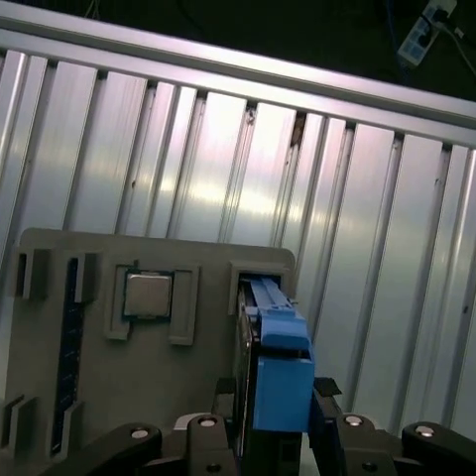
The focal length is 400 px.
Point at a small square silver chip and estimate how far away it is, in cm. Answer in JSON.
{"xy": [147, 294], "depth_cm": 28.6}
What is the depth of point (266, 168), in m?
0.31
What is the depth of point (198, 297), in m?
0.29
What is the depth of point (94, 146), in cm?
30.7
